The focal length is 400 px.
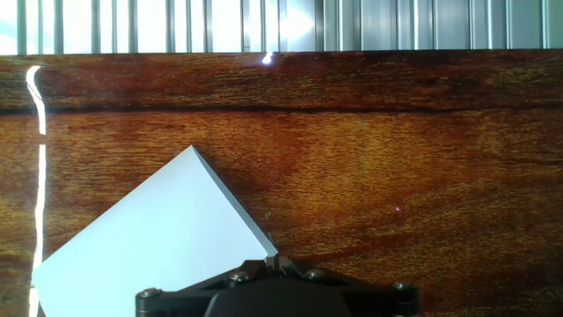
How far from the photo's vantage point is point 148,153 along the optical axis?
425 millimetres

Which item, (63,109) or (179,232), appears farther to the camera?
(63,109)

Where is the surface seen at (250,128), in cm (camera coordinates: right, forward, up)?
(-3.6, 42.6, 2.9)

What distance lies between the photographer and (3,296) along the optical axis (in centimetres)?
42.3

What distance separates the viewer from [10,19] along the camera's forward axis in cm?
42.5

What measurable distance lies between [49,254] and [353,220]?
0.324 meters

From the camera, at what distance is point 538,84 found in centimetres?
42.6

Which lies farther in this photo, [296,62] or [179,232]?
[296,62]

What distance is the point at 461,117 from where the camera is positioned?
426 mm

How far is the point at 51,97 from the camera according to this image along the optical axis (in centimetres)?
42.5

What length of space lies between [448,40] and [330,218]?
229 millimetres

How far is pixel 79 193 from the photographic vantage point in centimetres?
42.4

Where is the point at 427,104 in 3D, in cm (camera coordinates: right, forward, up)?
(15.3, 42.6, 5.4)

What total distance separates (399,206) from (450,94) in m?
0.131

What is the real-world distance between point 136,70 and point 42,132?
120mm

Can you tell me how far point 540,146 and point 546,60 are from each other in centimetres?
9.3

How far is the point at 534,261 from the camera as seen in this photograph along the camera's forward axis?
42.5 cm

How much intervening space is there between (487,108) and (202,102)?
304mm

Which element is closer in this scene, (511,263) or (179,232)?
(179,232)

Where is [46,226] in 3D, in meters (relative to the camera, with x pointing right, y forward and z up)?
(-0.253, 0.424, -0.076)

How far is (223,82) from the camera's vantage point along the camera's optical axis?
0.426m
